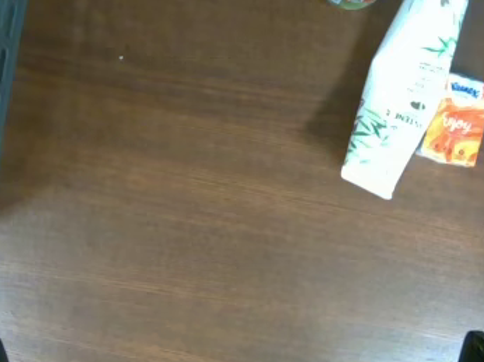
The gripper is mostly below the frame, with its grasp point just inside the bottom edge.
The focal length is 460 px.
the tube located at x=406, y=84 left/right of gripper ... Right
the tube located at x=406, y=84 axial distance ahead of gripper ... 12.7 in
